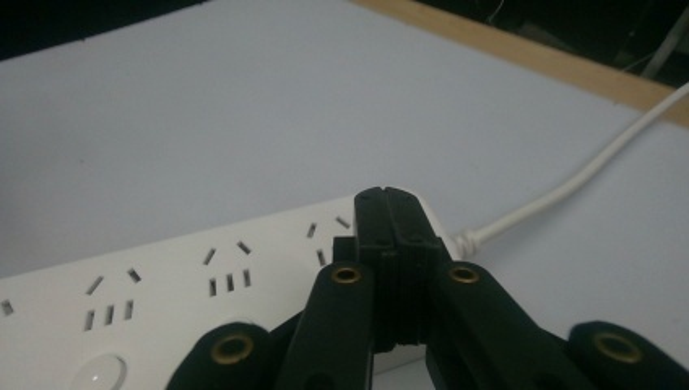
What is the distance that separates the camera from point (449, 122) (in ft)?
0.862

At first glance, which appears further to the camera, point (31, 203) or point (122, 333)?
point (31, 203)

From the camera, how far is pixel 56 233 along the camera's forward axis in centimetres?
19.2

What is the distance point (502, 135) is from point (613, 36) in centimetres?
172.8

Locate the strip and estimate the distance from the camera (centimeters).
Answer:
(163, 275), 14.4 centimeters

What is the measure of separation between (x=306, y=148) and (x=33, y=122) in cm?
20.6

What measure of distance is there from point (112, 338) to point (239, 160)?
13.2cm

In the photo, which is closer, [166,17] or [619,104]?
[619,104]

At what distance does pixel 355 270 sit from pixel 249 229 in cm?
9.7

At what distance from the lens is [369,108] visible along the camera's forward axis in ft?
0.899

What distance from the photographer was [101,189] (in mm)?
215

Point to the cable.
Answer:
[569, 184]

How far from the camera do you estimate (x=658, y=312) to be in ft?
0.542

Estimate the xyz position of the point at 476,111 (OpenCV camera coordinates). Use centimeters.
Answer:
(10.4, -6.6, 27.3)

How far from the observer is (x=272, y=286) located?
14.1 centimetres

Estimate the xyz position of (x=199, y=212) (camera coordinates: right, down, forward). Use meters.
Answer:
(-0.083, 0.009, 0.203)

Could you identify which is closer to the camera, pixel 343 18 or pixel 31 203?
pixel 31 203

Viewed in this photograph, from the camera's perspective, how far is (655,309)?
0.546 ft

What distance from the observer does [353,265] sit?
0.077 m
